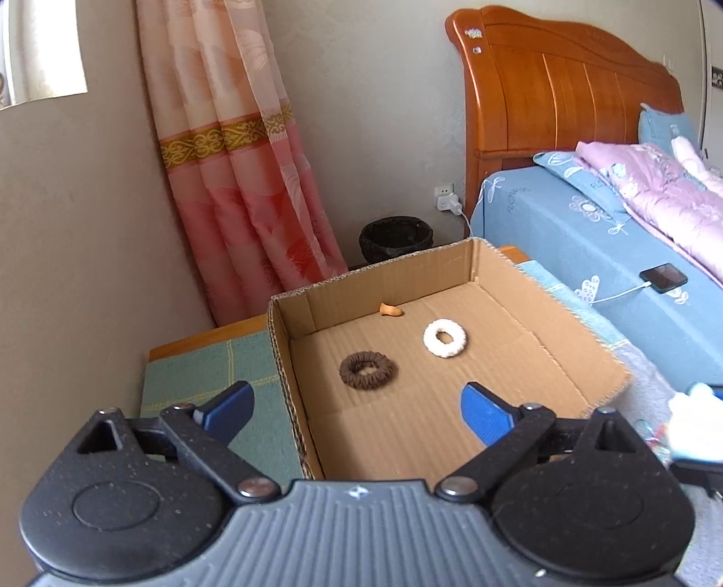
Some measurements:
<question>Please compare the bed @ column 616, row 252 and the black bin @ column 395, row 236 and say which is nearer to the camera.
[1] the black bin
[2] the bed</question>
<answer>2</answer>
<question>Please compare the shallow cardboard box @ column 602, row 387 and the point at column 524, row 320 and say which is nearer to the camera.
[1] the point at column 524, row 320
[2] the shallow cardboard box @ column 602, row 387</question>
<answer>2</answer>
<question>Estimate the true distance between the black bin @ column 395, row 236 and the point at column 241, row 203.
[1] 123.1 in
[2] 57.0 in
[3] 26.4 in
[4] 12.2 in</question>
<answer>3</answer>
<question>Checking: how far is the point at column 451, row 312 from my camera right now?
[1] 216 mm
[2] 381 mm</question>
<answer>2</answer>
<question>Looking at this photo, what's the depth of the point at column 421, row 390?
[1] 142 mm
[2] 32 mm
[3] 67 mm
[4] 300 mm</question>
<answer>4</answer>
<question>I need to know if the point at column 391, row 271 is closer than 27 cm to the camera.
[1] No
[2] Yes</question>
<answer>1</answer>
